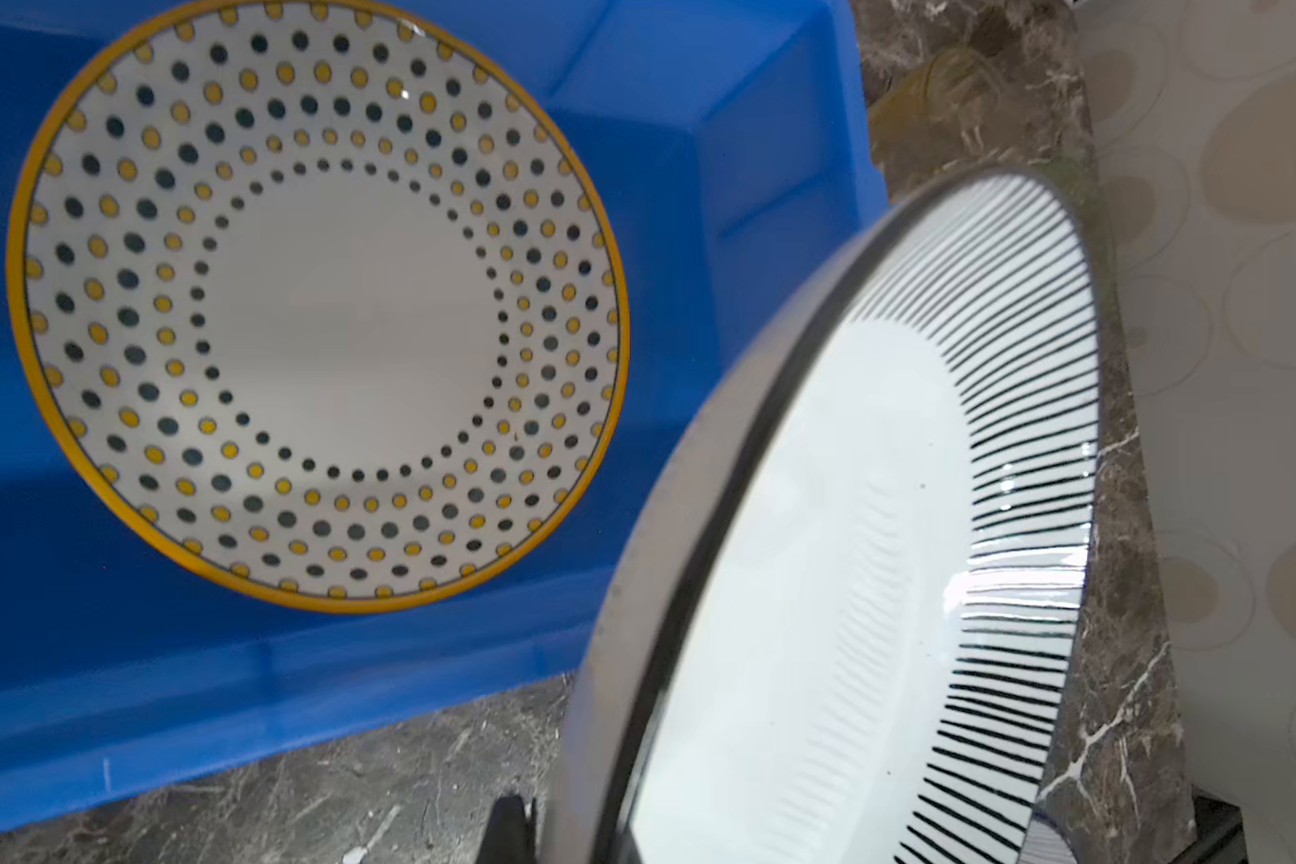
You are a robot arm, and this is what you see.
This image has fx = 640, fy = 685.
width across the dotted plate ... 201 millimetres
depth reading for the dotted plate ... 244 millimetres
